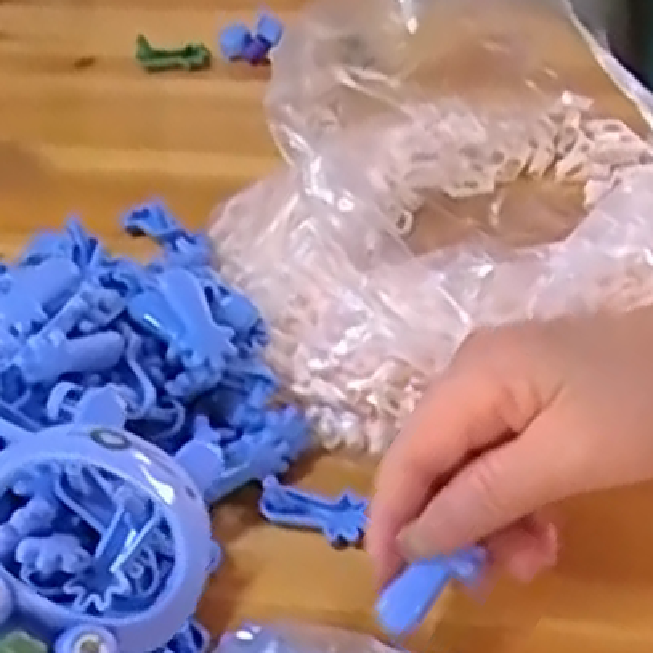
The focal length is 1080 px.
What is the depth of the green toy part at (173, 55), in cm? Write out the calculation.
Endpoints: (135, 51), (211, 62)
Physical span: about 4.3 cm
Span in the image = sqrt((211 - 135)^2 + (62 - 51)^2) = 77 px
Distance from the camera = focal length * physical span / span in the image = 1080 * 4.3 / 77 = 60.3 cm
